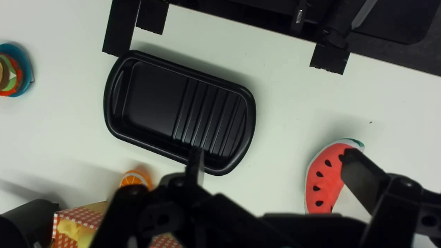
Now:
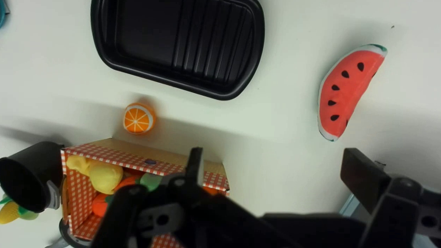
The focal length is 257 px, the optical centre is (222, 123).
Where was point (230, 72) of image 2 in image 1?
[224, 149]
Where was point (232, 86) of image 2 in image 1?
[225, 162]
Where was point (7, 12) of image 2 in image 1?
[32, 81]
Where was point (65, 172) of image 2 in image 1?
[54, 236]
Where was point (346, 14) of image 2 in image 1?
[328, 109]
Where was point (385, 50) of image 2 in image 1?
[362, 146]
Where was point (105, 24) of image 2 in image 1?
[116, 99]
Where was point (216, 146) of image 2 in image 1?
hidden
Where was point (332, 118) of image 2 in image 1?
[317, 203]
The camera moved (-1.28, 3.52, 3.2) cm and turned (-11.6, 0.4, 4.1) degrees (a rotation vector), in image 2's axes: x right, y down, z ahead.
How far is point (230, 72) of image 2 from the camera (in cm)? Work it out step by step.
Match in image 1: (224, 149)
Lens distortion: small
With the camera's turn undone = (224, 149) rotated by (11.6, -0.4, -4.1) degrees = (222, 97)
Disparity in y = 97 - 72 = 25 px
Pixels from centre = 97 - 123 = -26 px
Depth = (focal length * move down - pixels from centre * move ahead) / disparity = (257 * 3.52 - (-26) * 3.2) / 25 = (904.64 - (-83.2)) / 25 = 987.84 / 25 = 39.5 cm
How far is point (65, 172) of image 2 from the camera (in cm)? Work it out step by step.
Match in image 1: (54, 236)
Lens distortion: small
With the camera's turn undone = (54, 236) rotated by (11.6, -0.4, -4.1) degrees = (69, 189)
Disparity in y = 189 - 172 = 17 px
Pixels from centre = 189 - 123 = 66 px
Depth = (focal length * move down - pixels from centre * move ahead) / disparity = (257 * 3.52 - 66 * 3.2) / 17 = (904.64 - 211.2) / 17 = 693.44 / 17 = 40.8 cm
